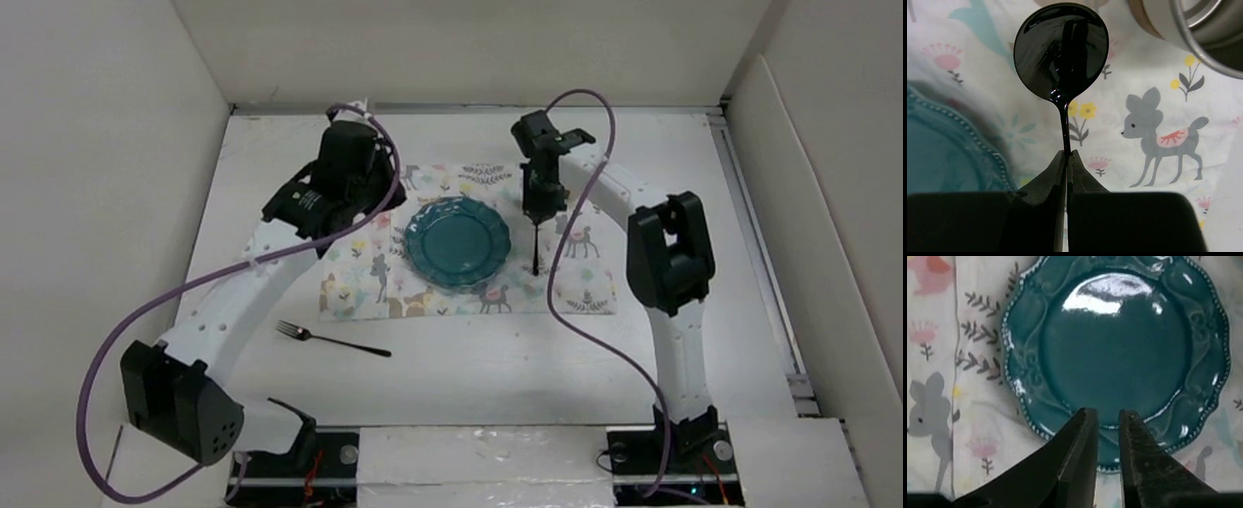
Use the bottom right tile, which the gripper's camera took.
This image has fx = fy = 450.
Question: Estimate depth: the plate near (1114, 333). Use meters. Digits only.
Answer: 0.381

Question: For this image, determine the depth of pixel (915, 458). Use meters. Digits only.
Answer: 0.346

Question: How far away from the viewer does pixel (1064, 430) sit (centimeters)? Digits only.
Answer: 12.2

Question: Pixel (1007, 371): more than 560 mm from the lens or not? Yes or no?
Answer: no

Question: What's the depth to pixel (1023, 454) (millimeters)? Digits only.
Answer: 366

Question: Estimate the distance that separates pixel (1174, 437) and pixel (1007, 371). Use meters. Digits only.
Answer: 0.154

